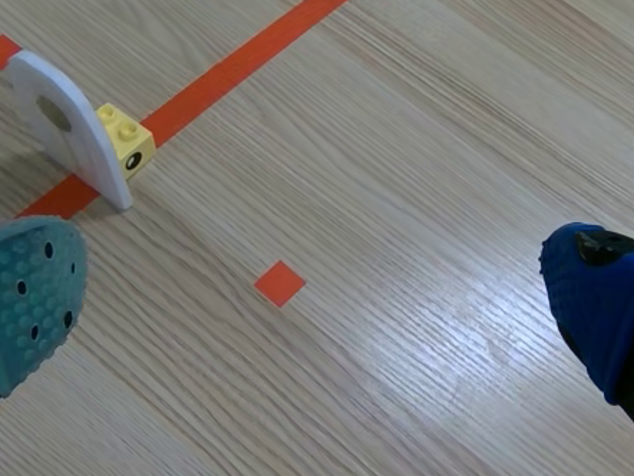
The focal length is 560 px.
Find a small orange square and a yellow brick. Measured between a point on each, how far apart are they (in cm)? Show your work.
Small orange square: at (278, 284), depth ≈ 30.7 cm
Yellow brick: at (132, 141), depth ≈ 30.0 cm
Gap in the image plane ≈ 11.0 cm
Depth gap = 30.7 - 30.0 = 0.7 cm
Total distance = √(gap in the image plane² + depth gap²) = √(11.0² + 0.7²) = 11.0 cm
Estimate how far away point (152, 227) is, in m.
0.308
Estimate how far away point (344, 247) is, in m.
0.324
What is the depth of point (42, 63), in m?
0.240
